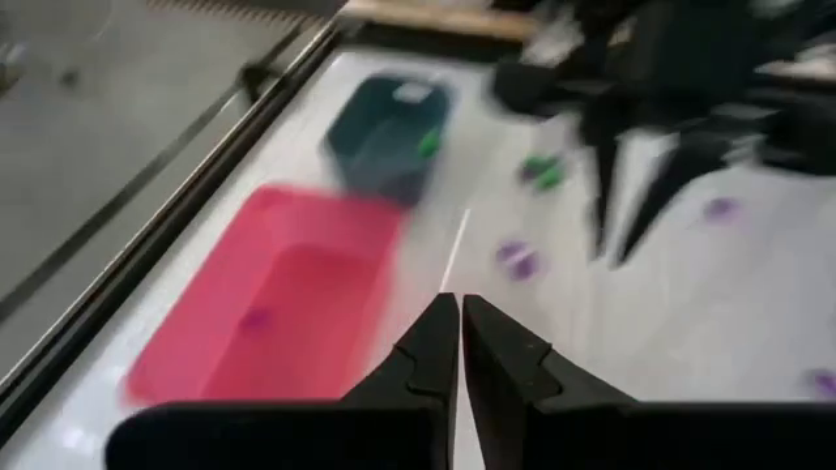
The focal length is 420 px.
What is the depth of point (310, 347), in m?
0.326
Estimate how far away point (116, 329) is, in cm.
33.6
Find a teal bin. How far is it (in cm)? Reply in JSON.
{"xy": [387, 128], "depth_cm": 49.2}
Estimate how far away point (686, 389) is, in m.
0.307
